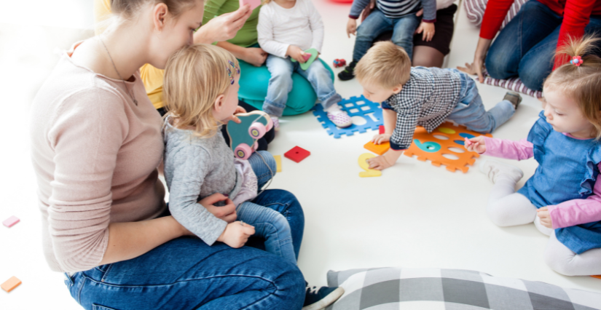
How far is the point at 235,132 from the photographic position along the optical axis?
4.99ft

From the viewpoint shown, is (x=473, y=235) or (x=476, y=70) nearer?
(x=473, y=235)

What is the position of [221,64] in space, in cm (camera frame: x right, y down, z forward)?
(-20, -23, 92)

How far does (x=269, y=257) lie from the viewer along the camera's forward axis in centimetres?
93

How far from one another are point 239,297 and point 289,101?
51.9 inches

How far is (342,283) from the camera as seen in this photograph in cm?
111

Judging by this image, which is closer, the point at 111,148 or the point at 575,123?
the point at 111,148

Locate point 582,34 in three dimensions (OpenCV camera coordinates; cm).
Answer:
(133, -57, 173)

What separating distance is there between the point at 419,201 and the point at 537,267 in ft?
1.46

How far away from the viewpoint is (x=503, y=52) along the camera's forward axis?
2.17 meters

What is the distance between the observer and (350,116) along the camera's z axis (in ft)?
6.67

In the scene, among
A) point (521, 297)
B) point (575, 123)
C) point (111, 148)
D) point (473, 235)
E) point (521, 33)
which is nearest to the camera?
point (111, 148)

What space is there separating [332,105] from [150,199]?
126cm

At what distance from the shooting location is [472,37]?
284 centimetres

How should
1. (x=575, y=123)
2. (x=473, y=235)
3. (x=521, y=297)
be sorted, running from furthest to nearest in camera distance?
(x=473, y=235), (x=575, y=123), (x=521, y=297)

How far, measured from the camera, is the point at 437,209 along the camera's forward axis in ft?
4.72

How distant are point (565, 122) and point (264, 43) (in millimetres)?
1466

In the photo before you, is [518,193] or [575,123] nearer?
[575,123]

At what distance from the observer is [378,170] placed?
5.40 ft

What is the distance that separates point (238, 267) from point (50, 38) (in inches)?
75.0

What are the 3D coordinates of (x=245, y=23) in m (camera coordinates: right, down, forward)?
(-0.31, -0.74, 2.07)

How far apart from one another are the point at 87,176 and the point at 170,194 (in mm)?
236

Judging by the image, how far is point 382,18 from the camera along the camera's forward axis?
93.5 inches
